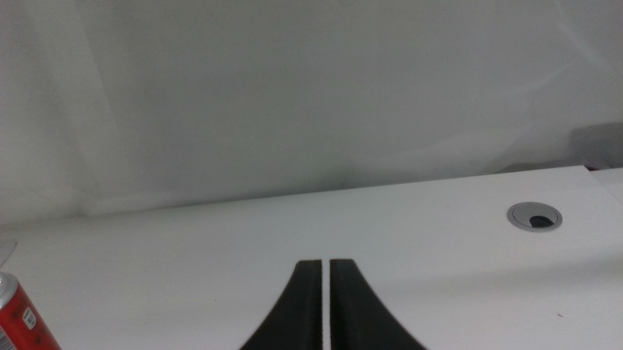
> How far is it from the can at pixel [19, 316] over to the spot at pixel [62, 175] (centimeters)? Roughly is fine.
Looks like 35 centimeters.
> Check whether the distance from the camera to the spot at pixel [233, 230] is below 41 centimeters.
no
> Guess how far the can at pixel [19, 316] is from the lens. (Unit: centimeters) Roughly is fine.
30 centimeters.
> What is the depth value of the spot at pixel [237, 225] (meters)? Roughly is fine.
Maybe 0.57 meters.
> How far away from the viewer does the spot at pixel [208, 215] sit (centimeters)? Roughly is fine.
Depth: 60 centimeters.
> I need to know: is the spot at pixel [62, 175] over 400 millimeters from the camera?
yes
